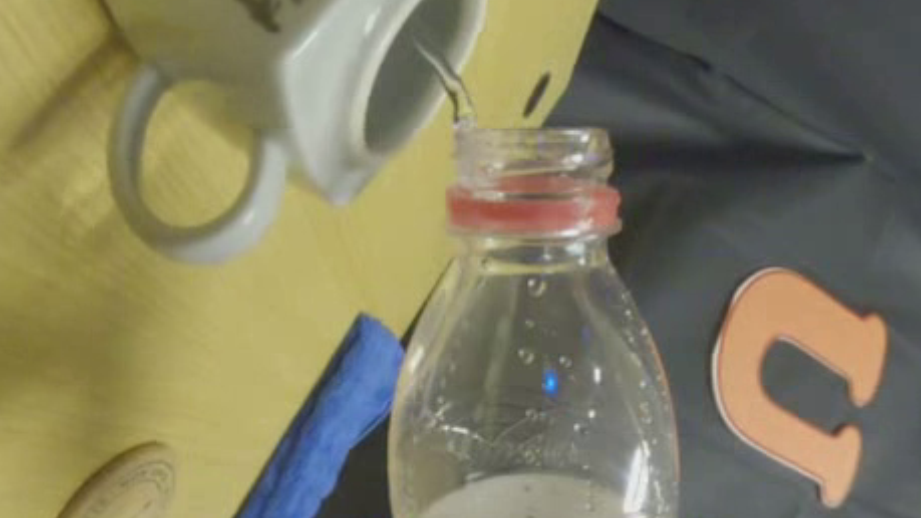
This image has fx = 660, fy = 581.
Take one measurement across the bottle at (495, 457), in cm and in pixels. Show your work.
True size ~ 5.3 cm
Opposite edges: (390, 457), (677, 457)
Apparent size = 677 - 390 = 287 px
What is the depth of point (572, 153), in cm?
11.1
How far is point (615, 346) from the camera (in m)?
0.11
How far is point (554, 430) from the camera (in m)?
0.11
